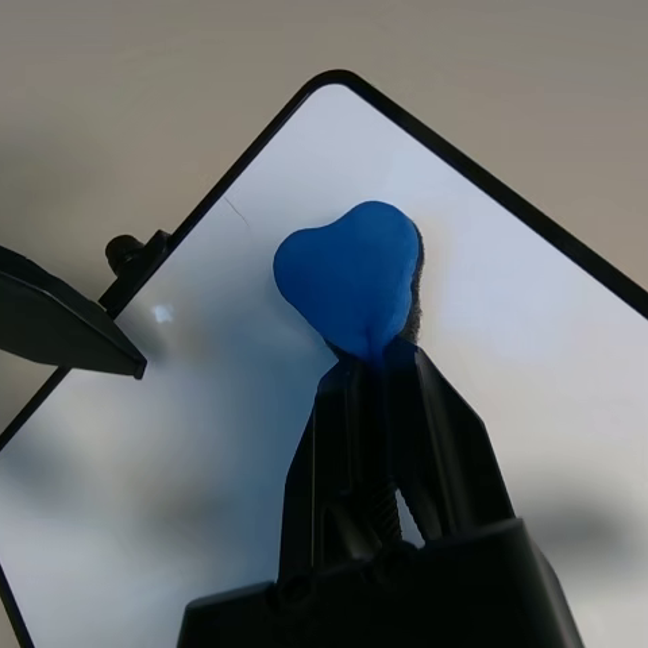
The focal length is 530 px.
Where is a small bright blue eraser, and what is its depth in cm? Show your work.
Position in the image: (348, 274)
Opposite edges: (309, 322), (410, 221)
Apparent size = sqrt((410 - 309)^2 + (322 - 221)^2) = 143 px
True size: about 3.8 cm
Distance from the camera = focal length * true size / apparent size = 530 * 3.8 / 143 = 14.1 cm
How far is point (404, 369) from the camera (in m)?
0.107
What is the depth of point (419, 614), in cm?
6.1
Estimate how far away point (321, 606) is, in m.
0.066
